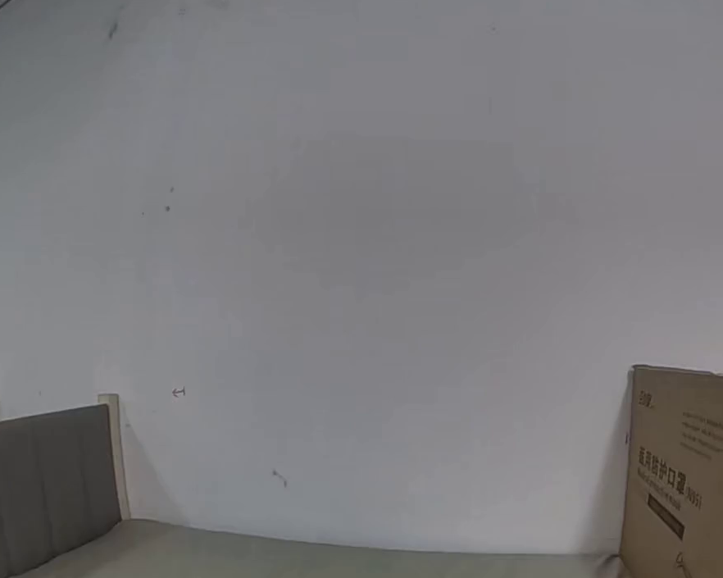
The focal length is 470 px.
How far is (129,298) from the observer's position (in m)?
1.477

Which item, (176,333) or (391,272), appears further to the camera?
(176,333)

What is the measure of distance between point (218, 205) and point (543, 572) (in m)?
1.351

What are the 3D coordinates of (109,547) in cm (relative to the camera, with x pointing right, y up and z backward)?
(-75.5, -62.9, -108.6)

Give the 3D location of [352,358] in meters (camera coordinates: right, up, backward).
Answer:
(-0.026, -0.179, -1.233)

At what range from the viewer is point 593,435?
103.6 centimetres

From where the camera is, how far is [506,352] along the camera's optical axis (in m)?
1.127

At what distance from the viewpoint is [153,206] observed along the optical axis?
4.908 feet

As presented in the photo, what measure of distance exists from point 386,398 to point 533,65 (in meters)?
1.017

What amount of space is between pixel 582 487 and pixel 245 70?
1622 mm

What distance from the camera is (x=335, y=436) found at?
121.8 cm

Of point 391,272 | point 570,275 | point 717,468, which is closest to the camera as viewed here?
point 717,468

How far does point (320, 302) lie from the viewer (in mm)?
1279

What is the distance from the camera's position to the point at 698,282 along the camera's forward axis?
1011 mm

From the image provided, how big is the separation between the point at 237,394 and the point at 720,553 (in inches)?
48.29

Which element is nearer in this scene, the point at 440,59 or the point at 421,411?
the point at 421,411

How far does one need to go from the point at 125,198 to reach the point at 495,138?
1209 mm

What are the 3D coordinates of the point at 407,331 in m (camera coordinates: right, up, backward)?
(0.118, -0.108, -1.202)

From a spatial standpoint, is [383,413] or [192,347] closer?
[383,413]

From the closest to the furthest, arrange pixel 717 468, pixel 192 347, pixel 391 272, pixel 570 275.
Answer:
pixel 717 468 → pixel 570 275 → pixel 391 272 → pixel 192 347

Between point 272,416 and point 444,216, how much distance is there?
2.306ft

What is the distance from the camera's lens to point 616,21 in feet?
3.865

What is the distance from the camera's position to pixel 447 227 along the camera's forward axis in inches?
47.74
